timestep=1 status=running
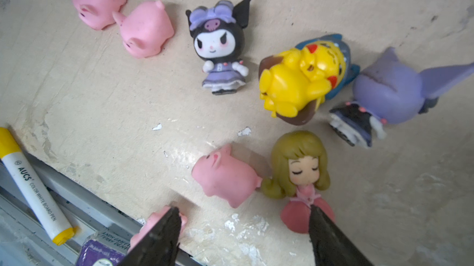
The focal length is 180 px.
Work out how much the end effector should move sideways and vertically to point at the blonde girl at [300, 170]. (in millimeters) right by 34, up by 11
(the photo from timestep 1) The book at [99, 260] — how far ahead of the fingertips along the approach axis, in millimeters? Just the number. 25
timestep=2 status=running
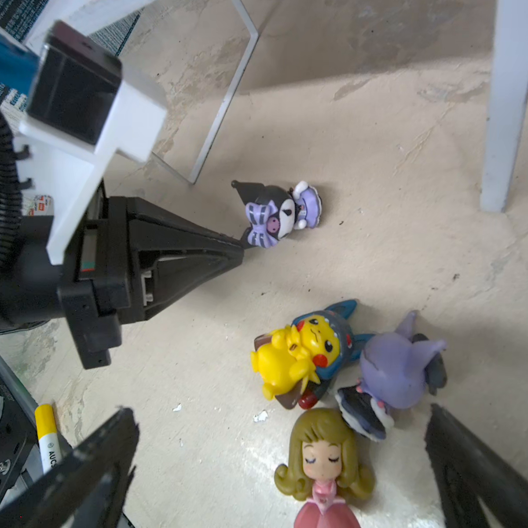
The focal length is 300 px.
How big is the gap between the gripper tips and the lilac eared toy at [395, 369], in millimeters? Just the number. 71
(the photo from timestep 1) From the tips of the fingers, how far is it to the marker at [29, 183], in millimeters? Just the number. 230
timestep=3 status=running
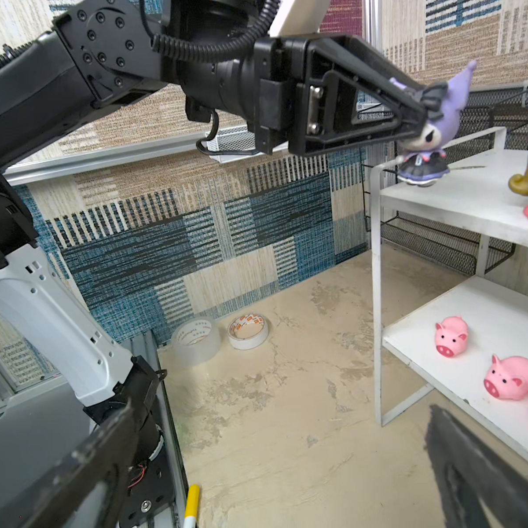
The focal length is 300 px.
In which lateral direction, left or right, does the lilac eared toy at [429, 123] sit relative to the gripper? right
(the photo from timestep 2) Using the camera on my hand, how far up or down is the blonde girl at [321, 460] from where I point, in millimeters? down by 62
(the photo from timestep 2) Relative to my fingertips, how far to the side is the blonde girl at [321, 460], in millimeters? right by 21
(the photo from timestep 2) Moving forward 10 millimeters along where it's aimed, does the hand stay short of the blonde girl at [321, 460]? Yep
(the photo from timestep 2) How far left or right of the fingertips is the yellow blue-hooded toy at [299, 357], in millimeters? right by 11
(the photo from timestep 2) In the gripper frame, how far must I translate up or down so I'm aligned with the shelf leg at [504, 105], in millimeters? up by 86
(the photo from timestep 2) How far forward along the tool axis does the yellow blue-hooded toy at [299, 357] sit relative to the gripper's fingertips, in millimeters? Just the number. 61
